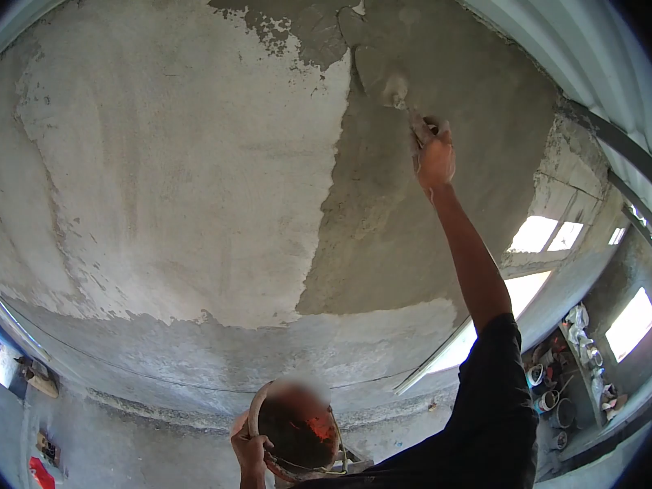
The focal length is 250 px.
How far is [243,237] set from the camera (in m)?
0.638

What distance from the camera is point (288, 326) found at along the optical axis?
948 mm

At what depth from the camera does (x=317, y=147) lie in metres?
0.513

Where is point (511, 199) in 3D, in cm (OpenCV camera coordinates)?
(65.5, -15.6, 69.3)

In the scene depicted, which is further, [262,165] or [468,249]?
[262,165]

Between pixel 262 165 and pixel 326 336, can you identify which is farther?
pixel 326 336

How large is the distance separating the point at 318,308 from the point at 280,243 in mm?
336

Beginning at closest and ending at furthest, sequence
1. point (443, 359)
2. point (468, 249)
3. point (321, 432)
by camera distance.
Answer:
point (468, 249) < point (321, 432) < point (443, 359)

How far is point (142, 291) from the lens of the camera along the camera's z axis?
71.1cm

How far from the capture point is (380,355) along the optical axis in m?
1.284

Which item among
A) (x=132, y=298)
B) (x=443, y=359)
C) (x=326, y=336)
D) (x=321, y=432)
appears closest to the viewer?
(x=321, y=432)

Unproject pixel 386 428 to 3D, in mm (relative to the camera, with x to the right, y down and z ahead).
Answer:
(686, 1960, 2103)

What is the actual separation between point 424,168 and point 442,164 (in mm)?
33

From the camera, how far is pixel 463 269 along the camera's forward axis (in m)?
0.361

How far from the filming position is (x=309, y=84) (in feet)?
1.346

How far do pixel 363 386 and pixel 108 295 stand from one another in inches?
65.54

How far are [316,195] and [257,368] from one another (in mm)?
1019

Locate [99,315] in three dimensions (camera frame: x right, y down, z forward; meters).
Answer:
(-1.033, 0.330, 0.762)

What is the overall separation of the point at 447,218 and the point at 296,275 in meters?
0.505

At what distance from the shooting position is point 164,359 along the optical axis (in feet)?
3.432

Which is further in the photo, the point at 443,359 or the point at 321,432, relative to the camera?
the point at 443,359

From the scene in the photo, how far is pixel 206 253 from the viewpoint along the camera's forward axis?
65.5cm

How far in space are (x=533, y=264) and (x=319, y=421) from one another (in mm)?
1299
